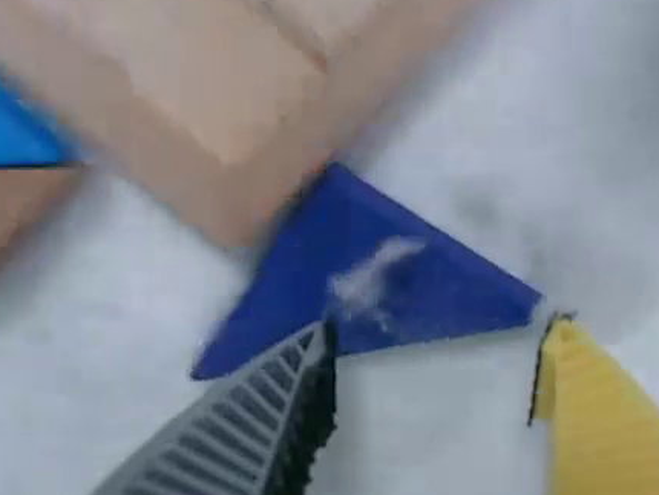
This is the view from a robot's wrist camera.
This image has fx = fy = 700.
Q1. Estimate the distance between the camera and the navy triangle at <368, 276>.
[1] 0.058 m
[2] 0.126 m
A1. 2

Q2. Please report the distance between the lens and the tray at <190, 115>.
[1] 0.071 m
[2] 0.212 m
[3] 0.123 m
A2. 3

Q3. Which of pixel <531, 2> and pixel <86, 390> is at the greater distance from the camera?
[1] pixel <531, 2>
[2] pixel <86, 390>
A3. 2

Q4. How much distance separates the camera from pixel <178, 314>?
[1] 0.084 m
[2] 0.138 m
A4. 2

